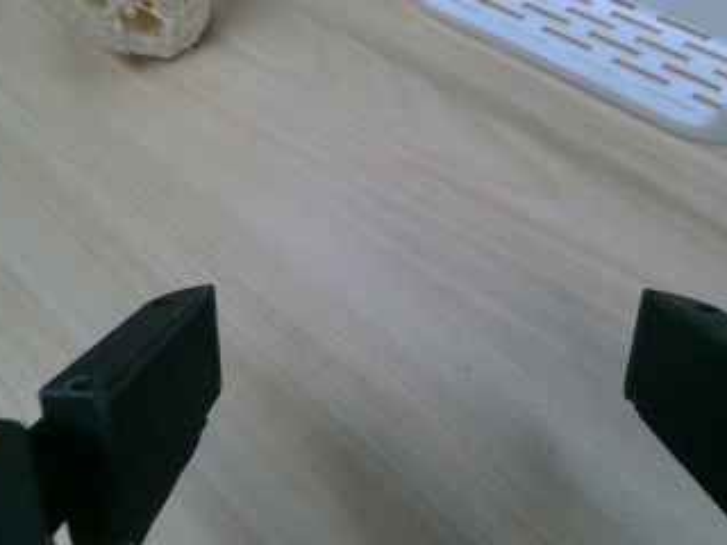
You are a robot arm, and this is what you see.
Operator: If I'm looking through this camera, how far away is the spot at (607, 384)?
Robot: 0.128 m
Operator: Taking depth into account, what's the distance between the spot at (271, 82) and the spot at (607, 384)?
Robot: 0.160 m
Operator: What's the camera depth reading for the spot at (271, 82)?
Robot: 0.195 m
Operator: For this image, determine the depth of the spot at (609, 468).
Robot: 0.118 m
